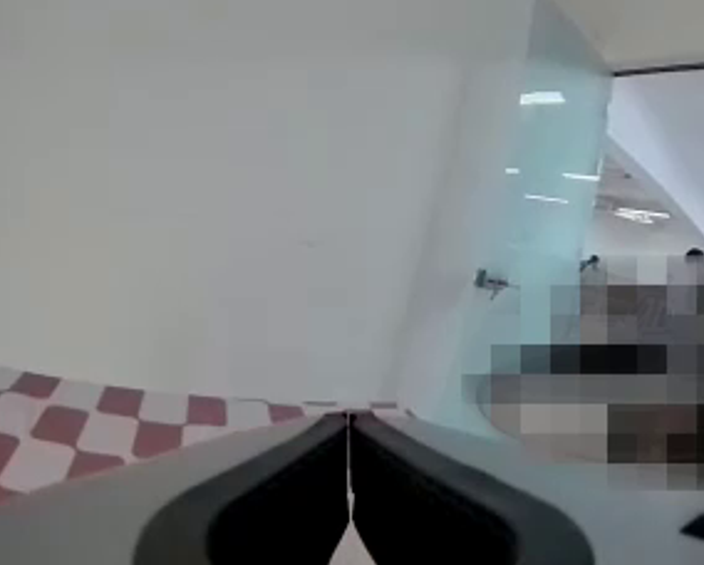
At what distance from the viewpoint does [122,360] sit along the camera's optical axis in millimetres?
1048

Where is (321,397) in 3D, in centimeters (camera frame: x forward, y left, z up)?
(141.6, 11.6, -44.1)

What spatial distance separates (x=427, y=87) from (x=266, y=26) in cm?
62.9

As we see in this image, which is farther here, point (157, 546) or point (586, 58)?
point (586, 58)

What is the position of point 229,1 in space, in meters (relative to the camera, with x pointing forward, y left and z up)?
(0.879, 0.362, 0.816)

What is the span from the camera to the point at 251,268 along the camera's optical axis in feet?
3.817

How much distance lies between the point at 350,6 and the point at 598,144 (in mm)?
1569

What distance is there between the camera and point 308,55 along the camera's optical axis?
1039 mm

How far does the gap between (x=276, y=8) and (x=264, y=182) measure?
549 millimetres

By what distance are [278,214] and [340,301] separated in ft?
1.278

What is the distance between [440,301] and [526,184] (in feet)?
2.244

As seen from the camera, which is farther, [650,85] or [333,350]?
[650,85]

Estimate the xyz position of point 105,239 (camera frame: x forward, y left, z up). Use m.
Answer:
(0.935, 0.693, 0.107)

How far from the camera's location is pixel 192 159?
38.73 inches

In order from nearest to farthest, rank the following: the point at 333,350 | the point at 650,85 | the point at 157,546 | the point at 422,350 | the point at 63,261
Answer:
1. the point at 157,546
2. the point at 63,261
3. the point at 333,350
4. the point at 422,350
5. the point at 650,85

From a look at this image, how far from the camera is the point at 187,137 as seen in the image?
0.958 meters

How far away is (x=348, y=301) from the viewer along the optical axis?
53.48 inches

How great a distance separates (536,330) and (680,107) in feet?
6.471

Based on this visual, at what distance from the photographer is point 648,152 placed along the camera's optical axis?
2.482 m

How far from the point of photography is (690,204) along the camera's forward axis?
3.013m

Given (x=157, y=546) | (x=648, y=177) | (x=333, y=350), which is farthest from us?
(x=648, y=177)

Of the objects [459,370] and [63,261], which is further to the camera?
[459,370]

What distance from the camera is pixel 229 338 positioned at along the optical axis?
3.911ft
